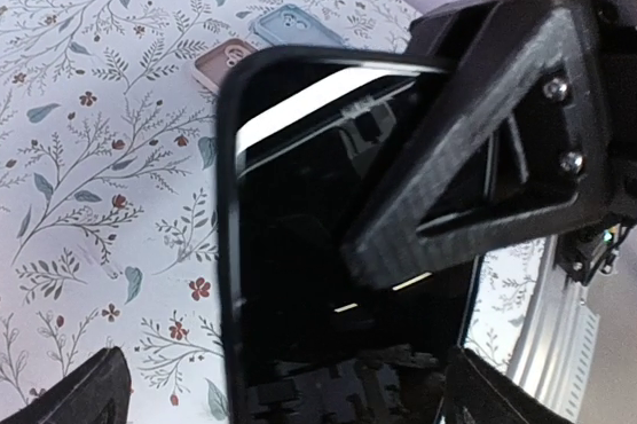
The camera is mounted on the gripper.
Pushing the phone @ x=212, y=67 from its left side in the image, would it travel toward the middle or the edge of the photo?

the middle

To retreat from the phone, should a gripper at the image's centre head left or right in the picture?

right

